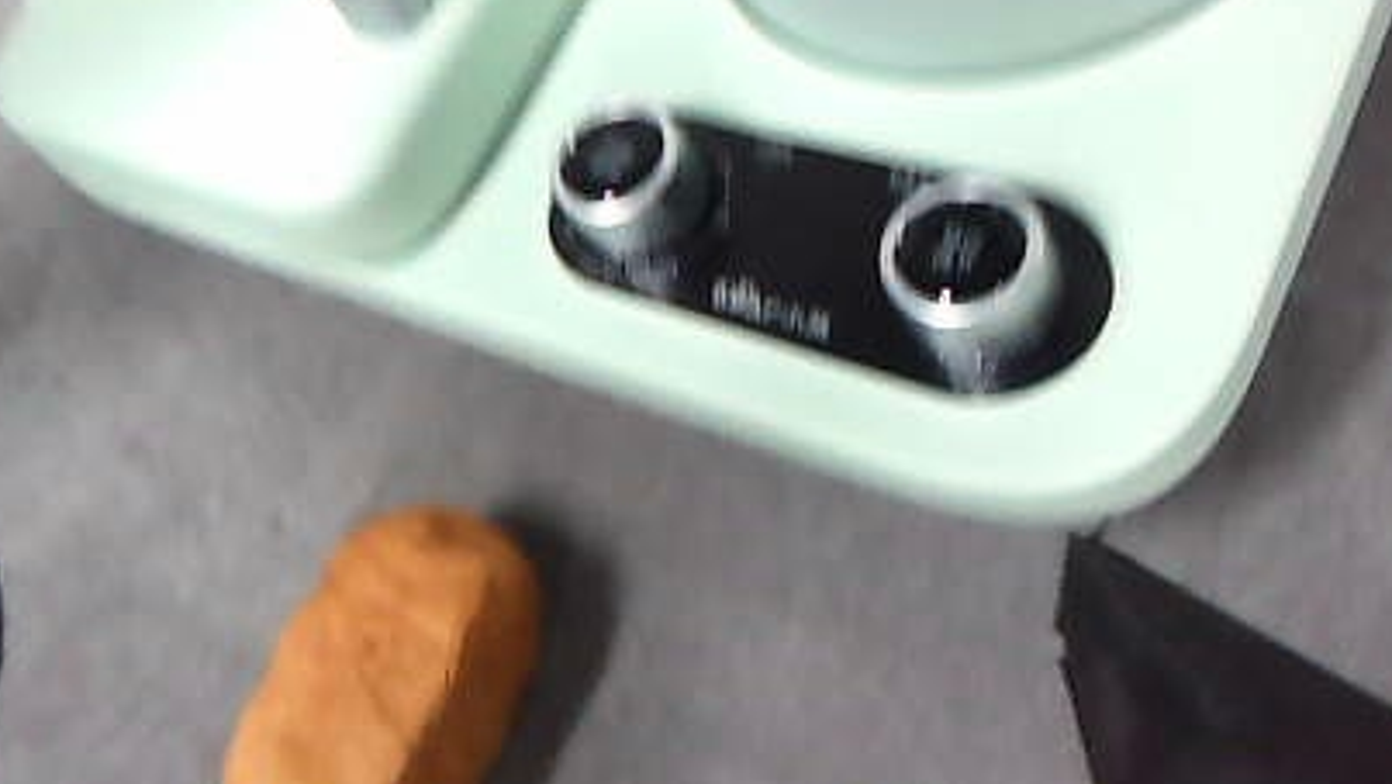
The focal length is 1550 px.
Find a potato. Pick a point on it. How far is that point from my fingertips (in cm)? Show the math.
Where the fingertips would meet: pixel (541, 596), depth: about 12.3 cm
Potato: pixel (381, 699), depth: about 34.9 cm
Ahead = object depth - fingertip depth = 34.9 - 12.3 = 22.6 cm
Right of the fingertips: about -3.4 cm
Down from the fingertips: about 7.7 cm
Distance = sqrt(ahead^2 + right^2 + down^2) = sqrt(22.6^2 + (-3.4)^2 + 7.7^2) = 24.1 cm
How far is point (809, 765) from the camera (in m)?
0.346
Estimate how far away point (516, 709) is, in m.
0.376
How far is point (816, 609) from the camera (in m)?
0.363
